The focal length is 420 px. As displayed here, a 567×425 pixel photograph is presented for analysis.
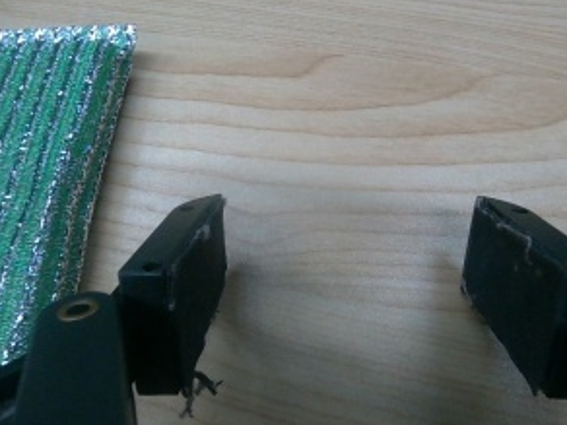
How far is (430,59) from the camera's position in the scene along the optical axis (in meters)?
0.144

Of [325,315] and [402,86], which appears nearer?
[325,315]

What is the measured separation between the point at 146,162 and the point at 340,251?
0.208ft

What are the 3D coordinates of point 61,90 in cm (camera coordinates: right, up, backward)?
(-6.9, 3.8, -13.4)

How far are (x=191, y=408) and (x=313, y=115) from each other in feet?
0.292

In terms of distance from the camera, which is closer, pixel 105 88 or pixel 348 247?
pixel 348 247

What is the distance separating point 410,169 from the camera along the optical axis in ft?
0.399

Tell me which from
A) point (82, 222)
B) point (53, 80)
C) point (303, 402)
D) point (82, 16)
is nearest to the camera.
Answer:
point (303, 402)

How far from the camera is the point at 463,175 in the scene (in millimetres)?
120

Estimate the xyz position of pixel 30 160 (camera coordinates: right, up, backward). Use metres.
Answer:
(-0.072, 0.015, -0.123)

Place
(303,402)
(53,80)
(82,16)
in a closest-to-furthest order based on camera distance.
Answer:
(303,402) → (53,80) → (82,16)

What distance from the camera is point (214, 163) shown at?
126mm

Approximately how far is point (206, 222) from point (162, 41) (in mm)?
101

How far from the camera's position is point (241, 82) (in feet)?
0.465

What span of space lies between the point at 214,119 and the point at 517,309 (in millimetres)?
100

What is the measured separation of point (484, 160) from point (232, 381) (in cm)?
9.3

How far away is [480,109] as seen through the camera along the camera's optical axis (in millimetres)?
132

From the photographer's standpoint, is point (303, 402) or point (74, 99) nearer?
point (303, 402)

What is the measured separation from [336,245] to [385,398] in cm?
3.9

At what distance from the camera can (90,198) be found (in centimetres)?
11.9

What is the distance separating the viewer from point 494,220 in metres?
0.080

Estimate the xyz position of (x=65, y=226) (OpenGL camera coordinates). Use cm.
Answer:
(-5.7, -0.4, -11.3)

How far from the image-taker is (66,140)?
0.409 feet
